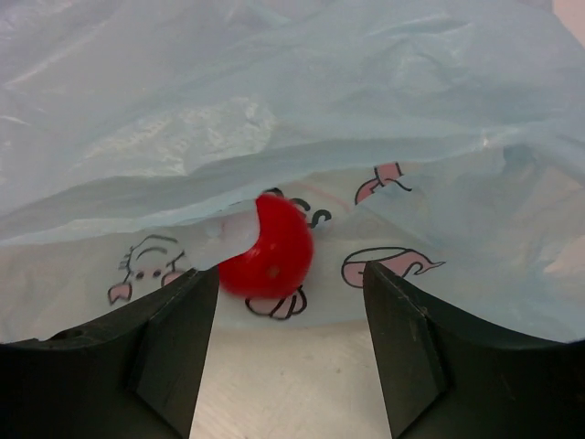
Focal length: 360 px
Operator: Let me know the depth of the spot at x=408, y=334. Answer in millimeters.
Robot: Roughly 92mm.
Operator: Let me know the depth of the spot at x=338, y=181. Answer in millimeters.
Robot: Roughly 304mm.
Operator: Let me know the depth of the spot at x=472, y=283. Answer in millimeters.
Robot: Roughly 255mm.
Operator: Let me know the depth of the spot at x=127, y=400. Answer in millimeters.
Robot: Roughly 69mm.
